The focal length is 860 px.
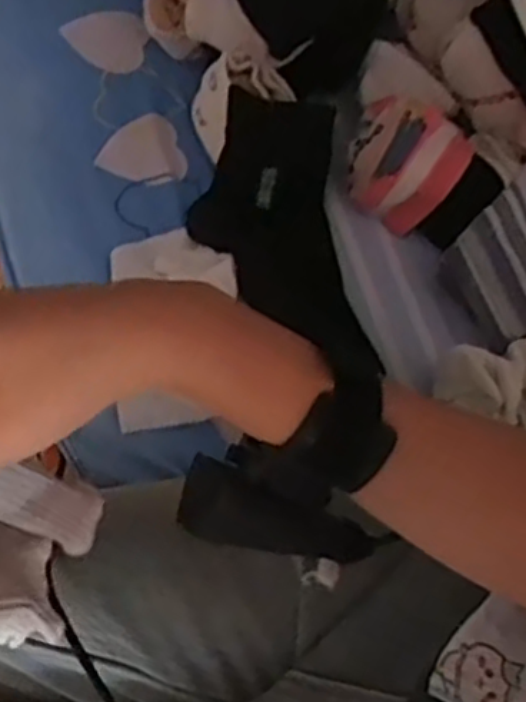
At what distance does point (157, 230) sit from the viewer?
576mm

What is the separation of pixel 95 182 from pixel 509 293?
0.285m

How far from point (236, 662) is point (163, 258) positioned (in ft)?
0.833

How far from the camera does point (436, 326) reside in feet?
1.857

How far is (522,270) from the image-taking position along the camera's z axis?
55.1 centimetres

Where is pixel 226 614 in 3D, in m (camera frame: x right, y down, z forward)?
(-0.018, 0.133, 0.428)

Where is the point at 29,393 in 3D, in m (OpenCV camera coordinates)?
(-0.077, 0.014, 0.282)

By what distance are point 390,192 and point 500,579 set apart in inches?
11.24

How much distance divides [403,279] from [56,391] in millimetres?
340

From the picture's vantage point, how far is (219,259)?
54.0 cm

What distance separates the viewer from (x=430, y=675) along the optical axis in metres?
0.386

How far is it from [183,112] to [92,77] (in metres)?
0.069

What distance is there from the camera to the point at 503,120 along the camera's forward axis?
0.569 metres

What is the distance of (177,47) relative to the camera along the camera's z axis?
63.0 cm

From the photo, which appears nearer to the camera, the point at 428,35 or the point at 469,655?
the point at 469,655

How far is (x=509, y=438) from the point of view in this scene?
0.347 meters

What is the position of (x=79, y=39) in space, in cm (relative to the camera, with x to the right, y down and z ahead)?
(-13.3, -22.4, 63.0)

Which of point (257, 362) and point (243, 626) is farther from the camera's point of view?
point (243, 626)

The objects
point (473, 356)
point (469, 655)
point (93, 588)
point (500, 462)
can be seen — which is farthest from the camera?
point (473, 356)

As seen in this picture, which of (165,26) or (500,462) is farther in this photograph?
(165,26)

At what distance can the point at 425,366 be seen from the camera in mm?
561

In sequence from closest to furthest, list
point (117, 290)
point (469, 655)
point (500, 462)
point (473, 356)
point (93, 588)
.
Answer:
point (117, 290)
point (500, 462)
point (469, 655)
point (93, 588)
point (473, 356)

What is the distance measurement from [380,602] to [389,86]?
35.9 cm
